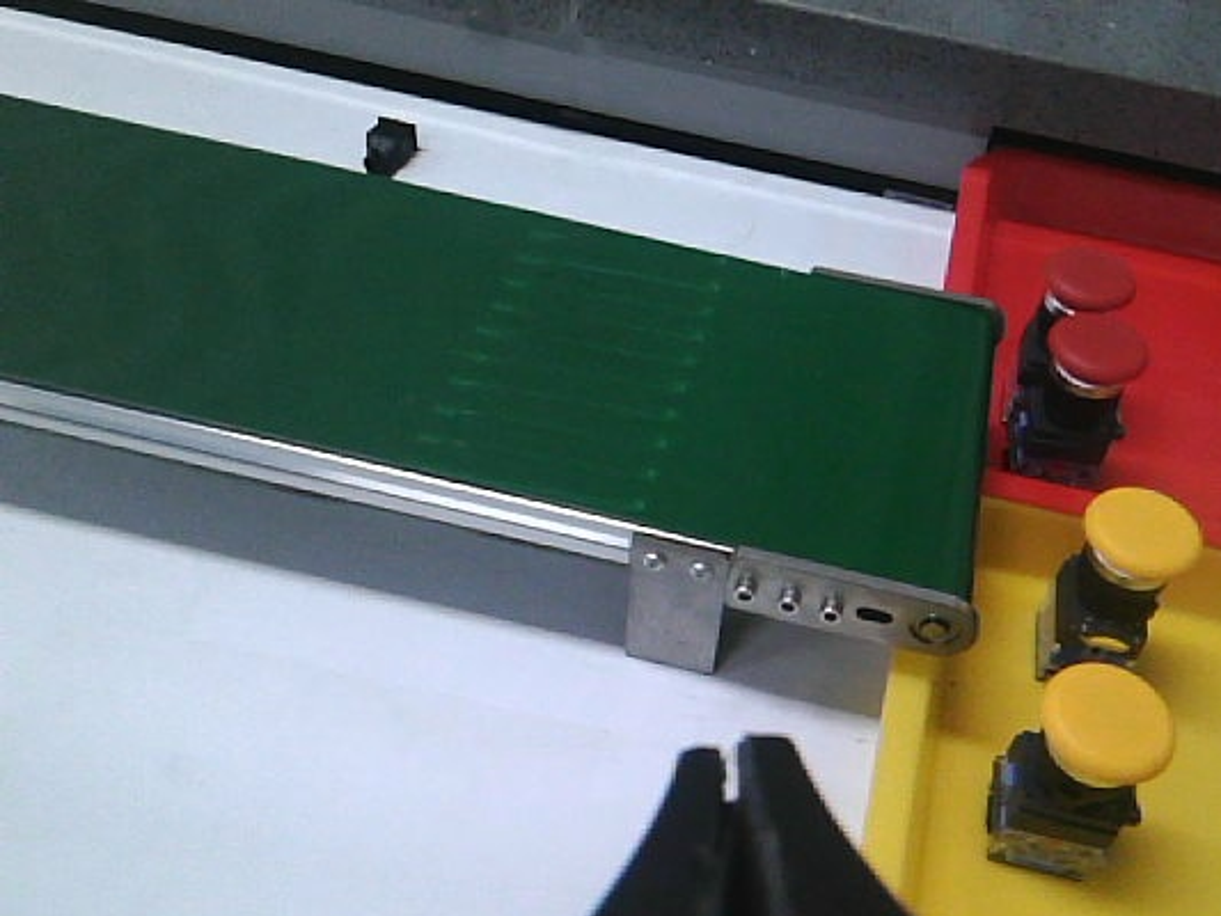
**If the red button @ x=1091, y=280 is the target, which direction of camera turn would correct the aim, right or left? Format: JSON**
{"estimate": "right"}

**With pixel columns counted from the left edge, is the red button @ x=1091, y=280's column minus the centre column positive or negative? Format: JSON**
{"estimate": "positive"}

